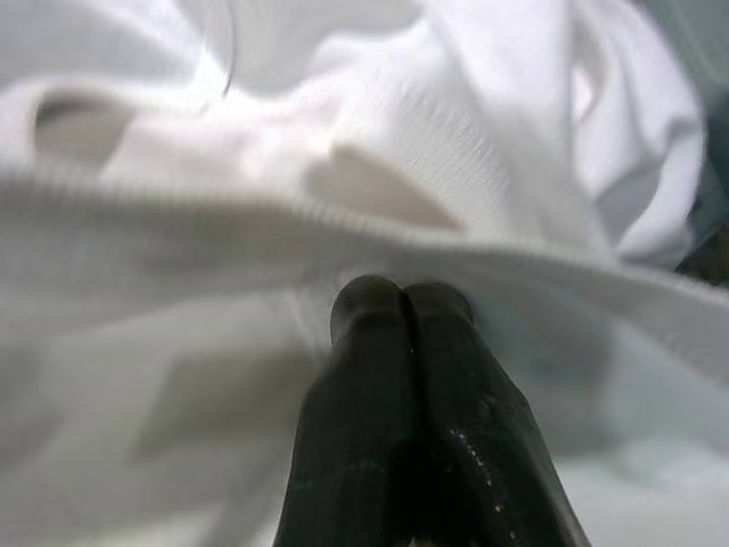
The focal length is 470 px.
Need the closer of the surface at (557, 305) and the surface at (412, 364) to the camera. surface at (412, 364)
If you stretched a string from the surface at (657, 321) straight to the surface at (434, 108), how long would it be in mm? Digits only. 60
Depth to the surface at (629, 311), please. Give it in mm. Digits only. 89
